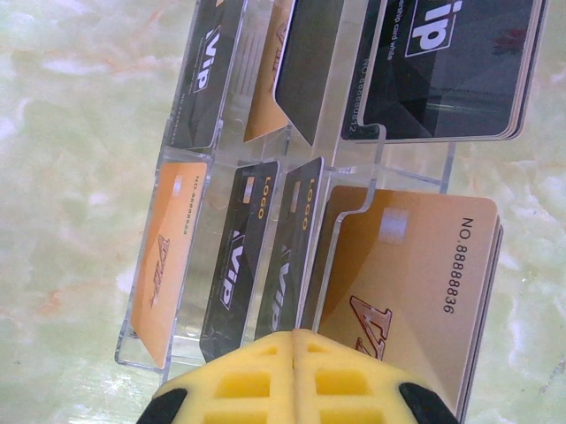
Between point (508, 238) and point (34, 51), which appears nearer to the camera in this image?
point (34, 51)

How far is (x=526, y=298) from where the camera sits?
217mm

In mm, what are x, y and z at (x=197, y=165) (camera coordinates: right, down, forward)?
(-38, -20, 147)

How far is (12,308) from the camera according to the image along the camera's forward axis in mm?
174

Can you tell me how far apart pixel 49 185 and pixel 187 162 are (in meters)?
0.080

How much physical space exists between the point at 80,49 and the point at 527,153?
10.49 inches

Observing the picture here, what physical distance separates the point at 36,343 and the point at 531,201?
0.296m

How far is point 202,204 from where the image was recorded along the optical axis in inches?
7.31

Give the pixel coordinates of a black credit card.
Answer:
(297,247)

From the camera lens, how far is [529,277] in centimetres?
21.7

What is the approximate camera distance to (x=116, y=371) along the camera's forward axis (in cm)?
18.2

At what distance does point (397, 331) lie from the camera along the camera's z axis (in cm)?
9.7

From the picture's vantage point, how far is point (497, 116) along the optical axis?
8.8 cm

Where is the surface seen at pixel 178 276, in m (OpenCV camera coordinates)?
(-0.044, 0.027, 0.142)

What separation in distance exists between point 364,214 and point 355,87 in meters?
0.046

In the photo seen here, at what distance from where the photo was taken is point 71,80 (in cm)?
17.6

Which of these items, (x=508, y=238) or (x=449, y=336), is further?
(x=508, y=238)

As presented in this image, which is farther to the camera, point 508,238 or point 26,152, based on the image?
point 508,238
